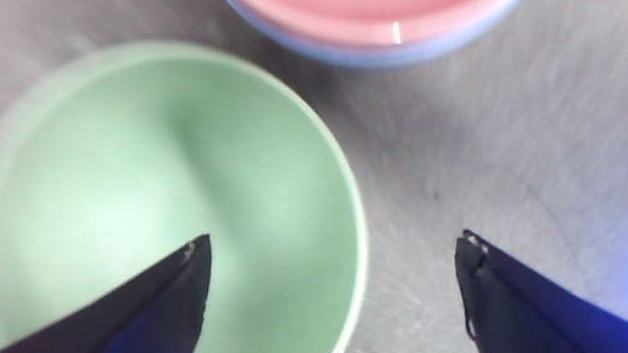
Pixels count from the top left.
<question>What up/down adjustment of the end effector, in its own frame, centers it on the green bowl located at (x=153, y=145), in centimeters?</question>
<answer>2.2 centimeters down</answer>
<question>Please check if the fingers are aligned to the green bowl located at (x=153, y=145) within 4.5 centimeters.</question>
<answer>no</answer>
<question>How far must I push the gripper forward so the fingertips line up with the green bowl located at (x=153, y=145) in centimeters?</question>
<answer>12.8 centimeters</answer>
